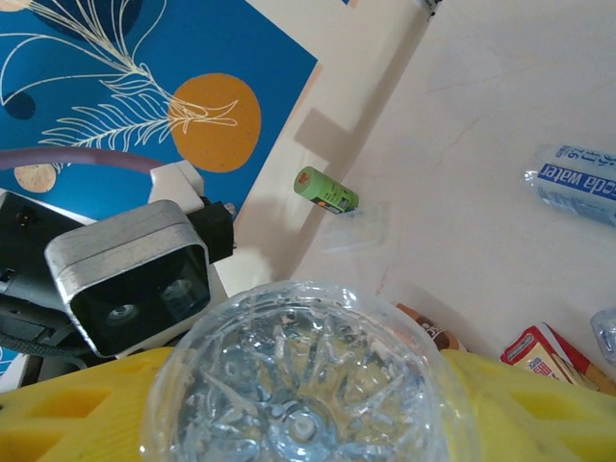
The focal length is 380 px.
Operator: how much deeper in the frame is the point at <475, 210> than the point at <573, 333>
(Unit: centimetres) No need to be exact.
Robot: 12 cm
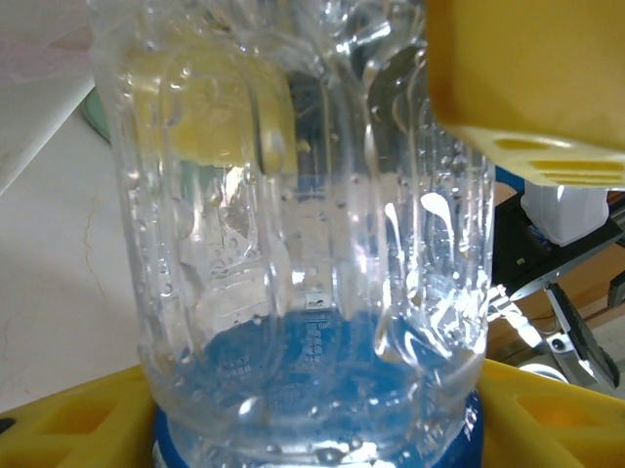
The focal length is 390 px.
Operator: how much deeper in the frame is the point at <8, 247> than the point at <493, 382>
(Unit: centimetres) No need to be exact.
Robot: 31 cm
